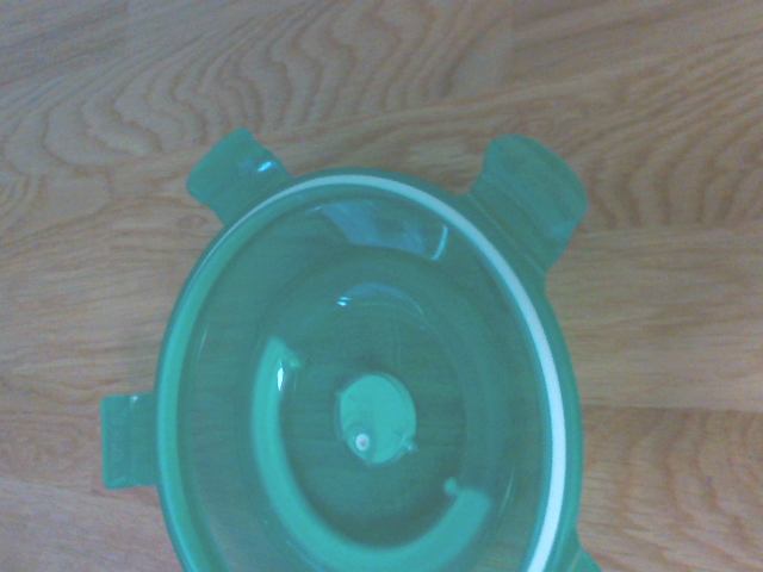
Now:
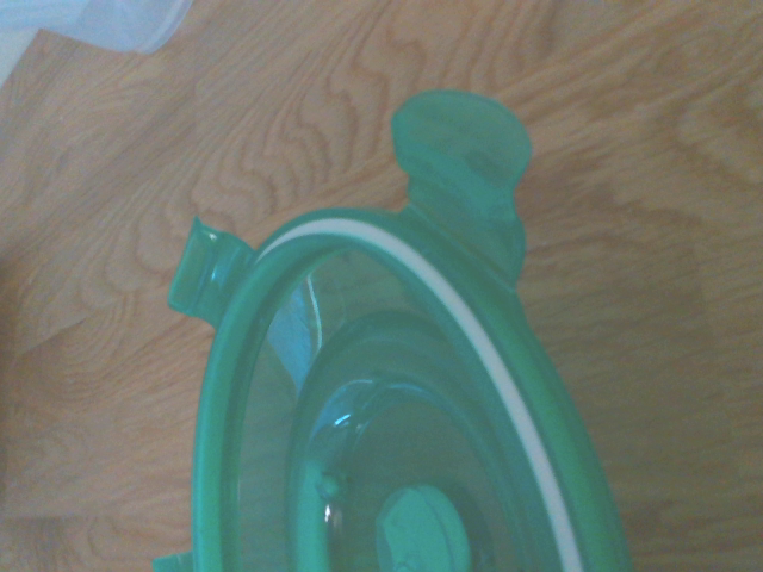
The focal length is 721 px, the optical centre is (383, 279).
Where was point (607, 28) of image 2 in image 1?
[489, 92]
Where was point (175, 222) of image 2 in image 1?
[94, 124]
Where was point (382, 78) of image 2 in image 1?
[317, 64]
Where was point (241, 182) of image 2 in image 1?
[171, 109]
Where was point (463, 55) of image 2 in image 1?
[385, 72]
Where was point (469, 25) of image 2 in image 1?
[393, 50]
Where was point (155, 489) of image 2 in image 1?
[54, 352]
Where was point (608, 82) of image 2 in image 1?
[483, 130]
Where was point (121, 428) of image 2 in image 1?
[16, 295]
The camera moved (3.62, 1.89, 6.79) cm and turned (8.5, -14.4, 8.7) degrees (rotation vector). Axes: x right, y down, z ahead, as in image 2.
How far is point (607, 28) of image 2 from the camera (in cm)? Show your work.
In image 1: (489, 92)
Lens distortion: small
Corrected for the turn = (489, 92) rotated by (-8.5, 14.4, -8.7) degrees = (655, 166)
Shift in y = 166 - 28 = 138 px
Pixels from centre = 166 - 279 = -113 px
Depth = (focal length * move down - pixels from centre * move ahead) / shift = (721 * 1.89 - (-113) * 6.79) / 138 = (1362.69 - (-767.27)) / 138 = 2129.96 / 138 = 15.4 cm
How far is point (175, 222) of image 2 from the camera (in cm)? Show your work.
In image 1: (94, 124)
Lens distortion: small
Corrected for the turn = (94, 124) rotated by (-8.5, 14.4, -8.7) degrees = (281, 268)
Shift in x = 281 - 175 = 106 px
Pixels from centre = 281 - 383 = -102 px
Depth = (focal length * move right - pixels from centre * move ahead) / shift = (721 * 3.62 - (-102) * 6.79) / 106 = (2610.02 - (-692.58)) / 106 = 3302.6 / 106 = 31.2 cm
